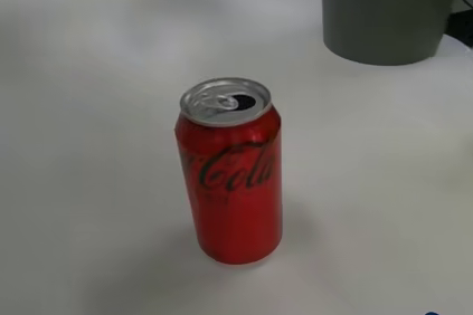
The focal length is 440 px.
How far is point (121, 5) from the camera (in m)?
0.747
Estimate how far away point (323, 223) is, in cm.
35.6
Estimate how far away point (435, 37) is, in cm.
54.6
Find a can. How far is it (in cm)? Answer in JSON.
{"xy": [230, 171], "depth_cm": 26.0}
